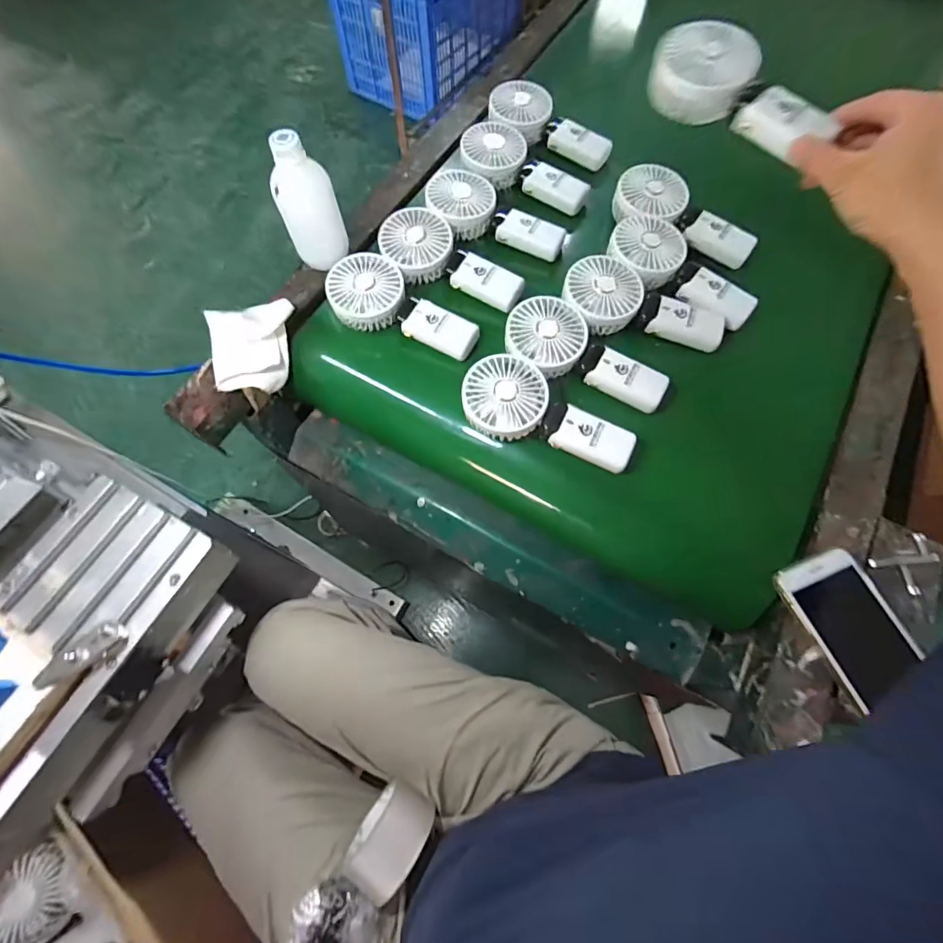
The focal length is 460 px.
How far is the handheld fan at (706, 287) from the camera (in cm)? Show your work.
Edges: (619, 221), (739, 327)
Real size ≈ 19.2 cm
Size in pixels = √((739 − 619)² + (327 − 221)²) = 160 px
Depth = focal length × real size / size in pixels = 460 × 19.2 / 160 = 55.2 cm
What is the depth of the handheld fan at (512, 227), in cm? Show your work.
Edges: (429, 180), (555, 261)
Real size ≈ 19.5 cm
Size in pixels = √((555 − 429)² + (261 − 180)²) = 150 px
Depth = focal length × real size / size in pixels = 460 × 19.5 / 150 = 59.8 cm
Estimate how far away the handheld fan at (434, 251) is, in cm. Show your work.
Edges: (385, 219), (507, 313)
Real size ≈ 18.5 cm
Size in pixels = √((507 − 385)² + (313 − 219)²) = 154 px
Depth = focal length × real size / size in pixels = 460 × 18.5 / 154 = 55.3 cm
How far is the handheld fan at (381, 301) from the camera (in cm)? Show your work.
Edges: (333, 266), (462, 361)
Real size ≈ 18.9 cm
Size in pixels = √((462 − 333)² + (361 − 266)²) = 160 px
Depth = focal length × real size / size in pixels = 460 × 18.9 / 160 = 54.3 cm
